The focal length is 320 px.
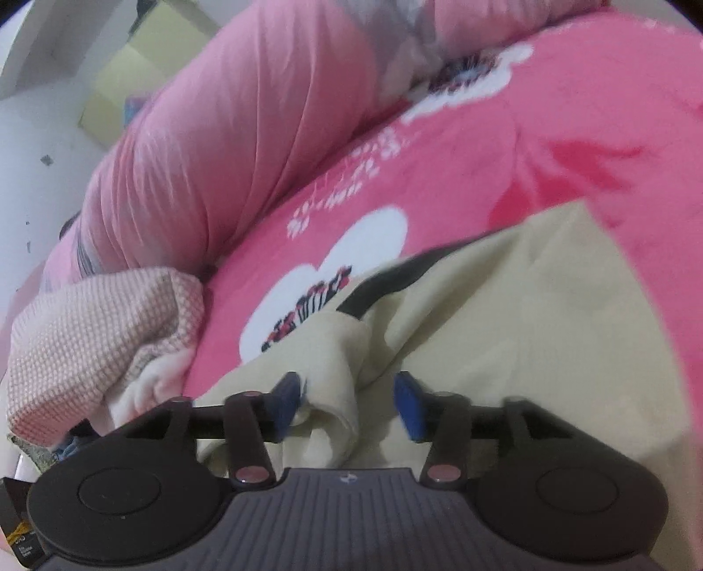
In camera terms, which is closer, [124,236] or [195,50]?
[124,236]

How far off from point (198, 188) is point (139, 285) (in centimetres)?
18.3

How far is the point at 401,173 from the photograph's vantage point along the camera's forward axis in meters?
0.30

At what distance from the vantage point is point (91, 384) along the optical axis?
0.34 metres

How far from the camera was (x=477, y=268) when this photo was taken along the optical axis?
0.14 m

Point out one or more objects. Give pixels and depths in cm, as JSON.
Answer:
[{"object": "rolled pink duvet", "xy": [219, 145], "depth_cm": 36.7}, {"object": "beige garment", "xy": [527, 329], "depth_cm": 11.4}]

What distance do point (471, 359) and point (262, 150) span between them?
379 millimetres

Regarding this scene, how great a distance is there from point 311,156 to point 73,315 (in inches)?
17.48

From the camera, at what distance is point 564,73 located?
223mm

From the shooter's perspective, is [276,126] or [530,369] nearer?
[530,369]

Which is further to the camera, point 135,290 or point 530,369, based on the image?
point 135,290

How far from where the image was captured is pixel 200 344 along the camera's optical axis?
0.41m

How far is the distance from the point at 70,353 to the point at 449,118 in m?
0.60

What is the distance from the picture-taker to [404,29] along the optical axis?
13.02 inches

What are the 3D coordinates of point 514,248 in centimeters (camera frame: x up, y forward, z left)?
(2.4, 13.3, -7.4)

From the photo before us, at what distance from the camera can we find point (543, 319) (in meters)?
0.11

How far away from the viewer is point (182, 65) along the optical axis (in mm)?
1357

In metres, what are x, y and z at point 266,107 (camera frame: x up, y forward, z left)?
(0.243, 0.347, 0.103)
